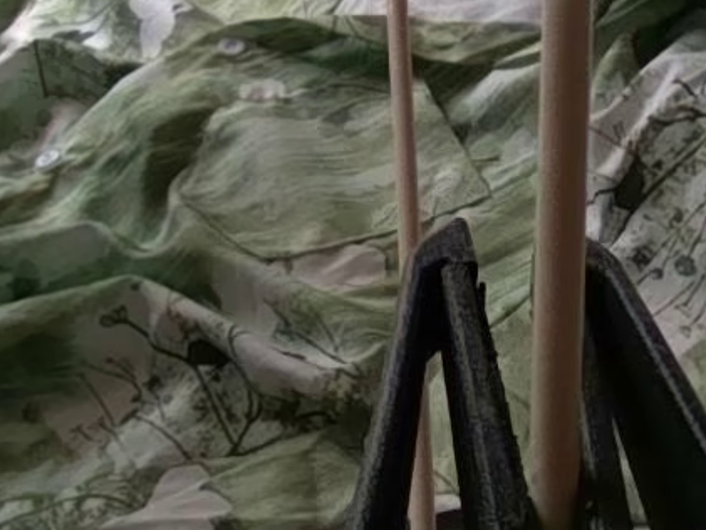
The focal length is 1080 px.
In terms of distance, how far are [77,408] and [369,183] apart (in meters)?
0.146

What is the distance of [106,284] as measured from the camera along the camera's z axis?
420mm

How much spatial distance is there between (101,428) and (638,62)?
24.5 centimetres

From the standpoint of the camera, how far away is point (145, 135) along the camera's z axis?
1.576ft

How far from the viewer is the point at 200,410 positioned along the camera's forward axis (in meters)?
0.388

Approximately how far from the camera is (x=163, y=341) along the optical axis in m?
0.409

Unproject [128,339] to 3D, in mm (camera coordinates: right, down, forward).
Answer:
(-86, 29, 421)

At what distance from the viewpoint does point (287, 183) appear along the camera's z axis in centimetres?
44.3

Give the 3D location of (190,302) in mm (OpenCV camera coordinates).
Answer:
(-59, 14, 401)

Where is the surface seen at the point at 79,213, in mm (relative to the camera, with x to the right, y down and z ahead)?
(-117, -22, 476)

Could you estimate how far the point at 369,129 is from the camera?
1.541ft

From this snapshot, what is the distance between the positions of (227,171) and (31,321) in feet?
0.337

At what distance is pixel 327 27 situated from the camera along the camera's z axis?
1.610 ft

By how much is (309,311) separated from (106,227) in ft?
0.371

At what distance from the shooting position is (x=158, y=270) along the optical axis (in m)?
0.423

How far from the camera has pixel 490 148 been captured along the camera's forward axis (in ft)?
1.446
